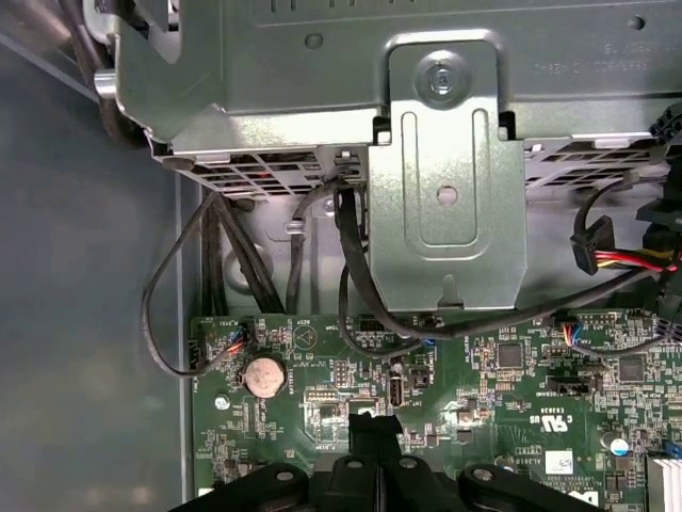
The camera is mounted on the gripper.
End to end, the metal drive bracket at [445, 180] spans about 82 mm.
In camera coordinates, the green module at [507, 399] has a depth of 208 mm.
The real-world distance between the metal drive bracket at [445, 180] and the green module at [507, 399] is approximately 131 mm.
